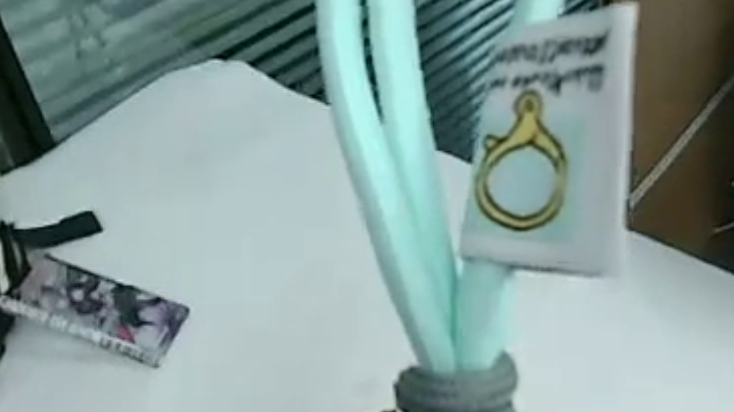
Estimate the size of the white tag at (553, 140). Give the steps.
Physical size ~ 3.3 cm
Endpoints: (539, 267), (567, 16)
Apparent size = sqrt((567 - 539)**2 + (267 - 16)**2) = 253 px
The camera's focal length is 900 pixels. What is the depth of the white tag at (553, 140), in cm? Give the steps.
Depth = focal length * physical size / apparent size = 900 * 3.3 / 253 = 11.7 cm
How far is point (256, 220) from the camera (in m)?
0.630
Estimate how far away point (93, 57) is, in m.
0.719
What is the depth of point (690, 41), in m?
1.287
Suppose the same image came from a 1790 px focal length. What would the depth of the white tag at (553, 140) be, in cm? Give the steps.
Depth = focal length * physical size / apparent size = 1790 * 3.3 / 253 = 23.3 cm
